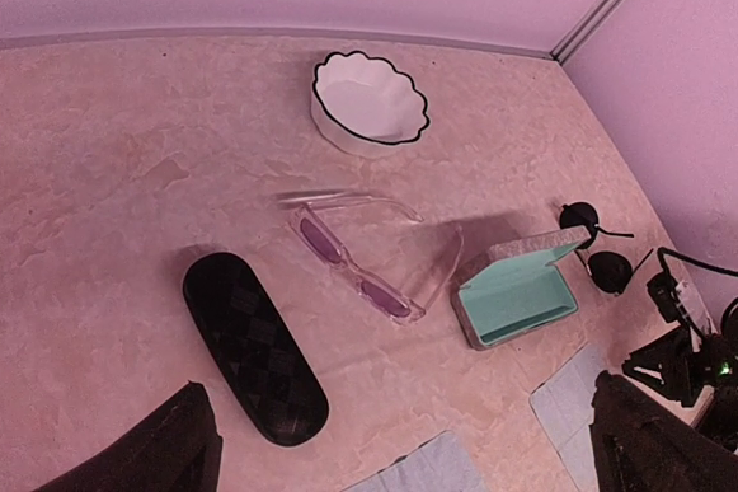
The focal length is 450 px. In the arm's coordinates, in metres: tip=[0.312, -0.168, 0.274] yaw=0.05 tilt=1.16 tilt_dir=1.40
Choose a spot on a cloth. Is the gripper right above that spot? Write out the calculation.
Cloth: pixel (438, 467)
Where the gripper would land: (248, 451)
Gap right in the picture ≈ 0.164 m
Gap up in the picture ≈ -0.005 m
Picture right, in the arm's axes = (cos(yaw), sin(yaw)) = (cos(0.05), sin(0.05)) = (0.999, 0.050)
Picture up, in the arm's axes = (-sin(yaw), cos(yaw)) = (-0.050, 0.999)
Move = gap right · picture right + gap up · picture up = 0.164 · (0.999, 0.050) + (-0.005) · (-0.050, 0.999) = (0.164, 0.003) m
Target = tip + move = (0.312, -0.168) + (0.164, 0.003) = (0.476, -0.165) m
Distance to move = √(0.164² + 0.003²) = 0.164 m
Lined up (within 0.02 m)? 0.164 ≥ 0.02, so no
